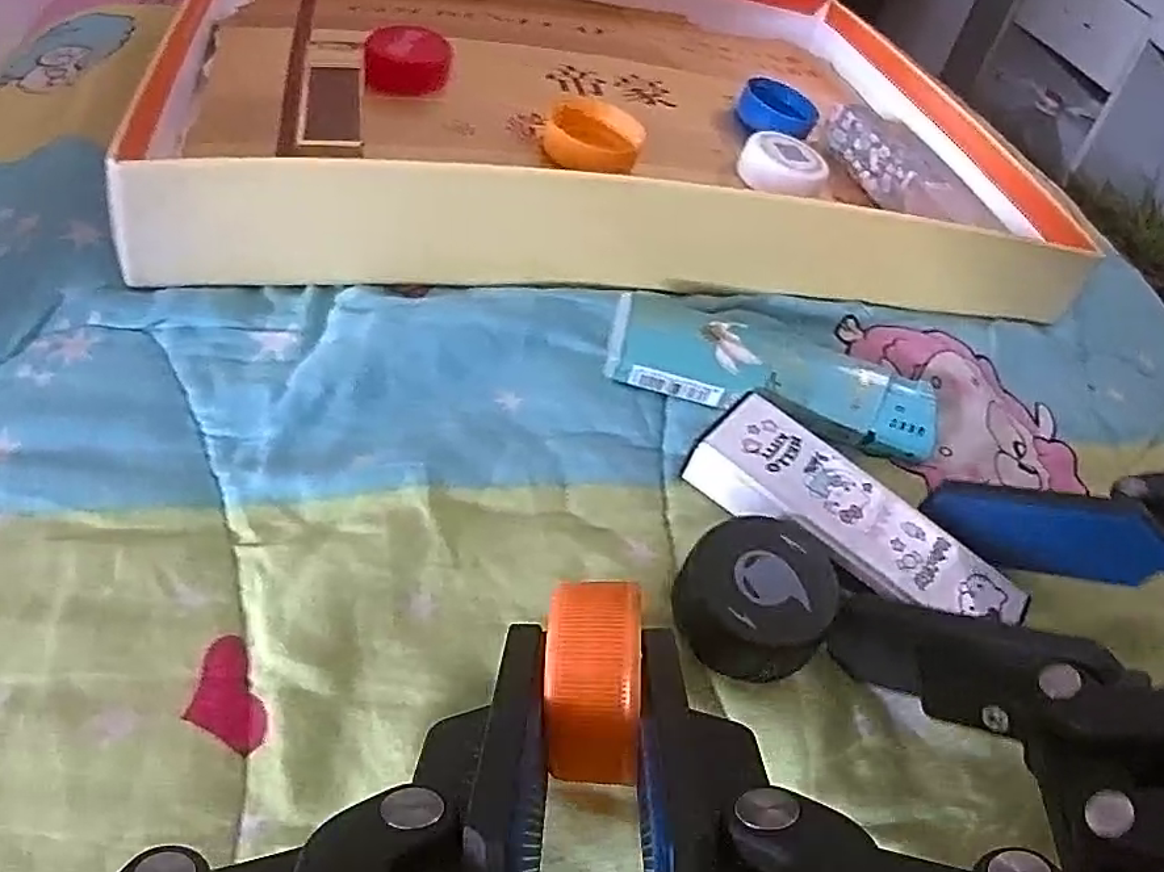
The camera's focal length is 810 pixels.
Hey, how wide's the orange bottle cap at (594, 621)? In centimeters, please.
1.3cm, roughly.

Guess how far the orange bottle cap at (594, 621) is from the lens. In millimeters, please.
Close to 108mm.

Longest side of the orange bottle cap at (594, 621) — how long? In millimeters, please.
Maybe 28mm.

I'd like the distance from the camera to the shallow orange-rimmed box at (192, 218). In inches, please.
6.0in from the camera.

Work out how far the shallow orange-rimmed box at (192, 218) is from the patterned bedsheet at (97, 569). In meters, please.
It comes to 0.078m.

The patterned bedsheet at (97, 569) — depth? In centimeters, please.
Depth: 11.8cm.

